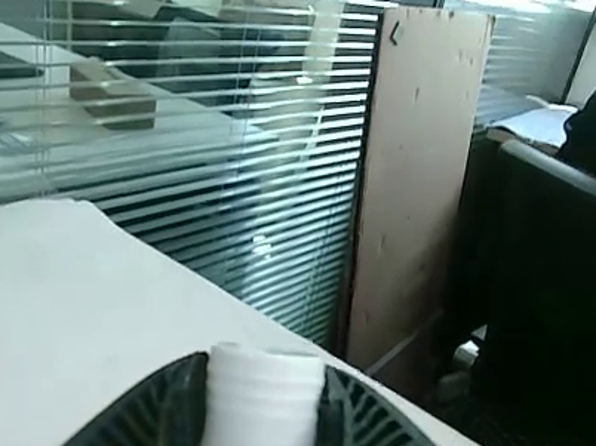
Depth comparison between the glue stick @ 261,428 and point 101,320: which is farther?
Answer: point 101,320
